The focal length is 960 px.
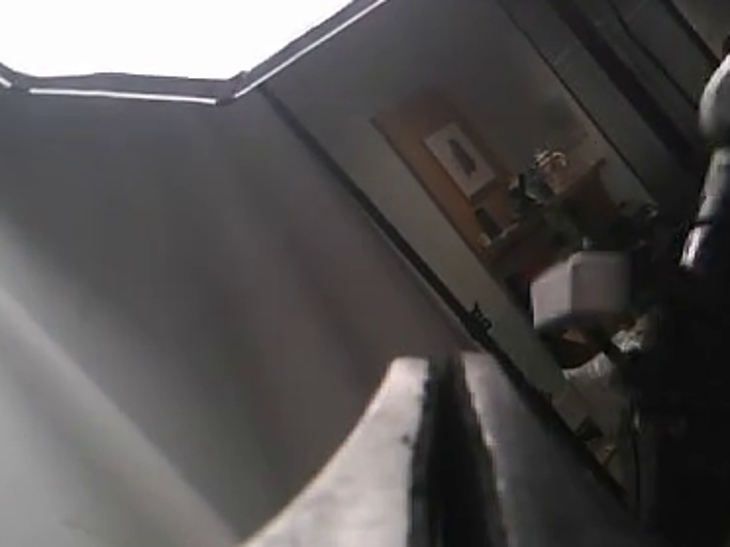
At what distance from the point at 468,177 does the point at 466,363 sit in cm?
386.7

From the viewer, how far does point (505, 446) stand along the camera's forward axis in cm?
9.2

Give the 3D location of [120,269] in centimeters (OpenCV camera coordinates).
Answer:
(-25.1, -0.5, 102.3)

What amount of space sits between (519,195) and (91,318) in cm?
308.7

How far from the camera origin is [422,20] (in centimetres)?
422.6

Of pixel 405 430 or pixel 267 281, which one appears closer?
pixel 405 430

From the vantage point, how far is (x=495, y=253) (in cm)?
372.3

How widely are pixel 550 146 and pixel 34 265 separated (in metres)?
3.43

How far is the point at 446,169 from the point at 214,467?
10.074 ft

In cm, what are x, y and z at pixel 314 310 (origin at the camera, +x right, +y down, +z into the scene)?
(-5.7, 4.2, 112.5)

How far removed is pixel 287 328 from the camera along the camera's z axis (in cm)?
109.0

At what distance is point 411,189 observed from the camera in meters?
3.81

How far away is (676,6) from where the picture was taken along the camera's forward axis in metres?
4.42

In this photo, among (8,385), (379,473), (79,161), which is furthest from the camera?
(79,161)

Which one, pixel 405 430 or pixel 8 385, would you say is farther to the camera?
pixel 8 385

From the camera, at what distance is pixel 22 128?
3.498 ft

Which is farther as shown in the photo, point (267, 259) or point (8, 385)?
point (267, 259)

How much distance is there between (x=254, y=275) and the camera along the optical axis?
1.11 metres

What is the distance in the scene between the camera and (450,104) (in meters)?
4.08

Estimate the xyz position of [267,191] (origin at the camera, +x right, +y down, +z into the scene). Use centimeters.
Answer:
(-11.9, -10.2, 119.2)

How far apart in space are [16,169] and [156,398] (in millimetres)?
287

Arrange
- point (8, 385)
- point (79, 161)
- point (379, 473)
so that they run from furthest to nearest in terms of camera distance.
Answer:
point (79, 161) > point (8, 385) > point (379, 473)

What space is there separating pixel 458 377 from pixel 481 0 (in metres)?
4.53
